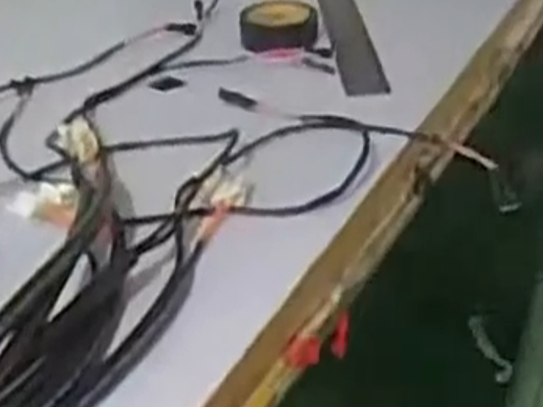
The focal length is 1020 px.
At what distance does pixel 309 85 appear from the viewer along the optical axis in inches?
22.46

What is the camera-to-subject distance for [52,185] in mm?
461

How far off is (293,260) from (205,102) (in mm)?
121

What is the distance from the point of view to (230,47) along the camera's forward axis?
0.607m

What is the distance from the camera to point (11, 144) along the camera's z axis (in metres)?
0.521

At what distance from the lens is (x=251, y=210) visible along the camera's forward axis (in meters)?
0.447

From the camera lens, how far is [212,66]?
23.00 inches

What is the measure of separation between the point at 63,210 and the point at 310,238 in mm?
110

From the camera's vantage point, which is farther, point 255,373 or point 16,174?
point 16,174

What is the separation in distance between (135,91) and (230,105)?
0.192 ft

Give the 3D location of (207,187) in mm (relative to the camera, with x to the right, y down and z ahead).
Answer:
(-28, -7, 450)

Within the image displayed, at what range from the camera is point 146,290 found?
41.3cm

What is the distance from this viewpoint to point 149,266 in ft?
1.353

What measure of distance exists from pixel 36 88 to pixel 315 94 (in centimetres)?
15.5

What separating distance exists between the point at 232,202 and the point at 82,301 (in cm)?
10.2

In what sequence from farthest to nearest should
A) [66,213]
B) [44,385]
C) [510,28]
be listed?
[510,28] > [66,213] > [44,385]

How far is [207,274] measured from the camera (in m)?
0.463

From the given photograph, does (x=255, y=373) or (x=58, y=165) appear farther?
(x=58, y=165)

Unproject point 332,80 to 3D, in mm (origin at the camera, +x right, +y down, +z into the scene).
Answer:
(35, -72, 593)

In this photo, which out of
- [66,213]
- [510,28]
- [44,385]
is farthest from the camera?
[510,28]

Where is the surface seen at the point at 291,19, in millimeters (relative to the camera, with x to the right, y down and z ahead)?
(12, -112, 620)

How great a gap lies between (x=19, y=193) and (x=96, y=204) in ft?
0.122
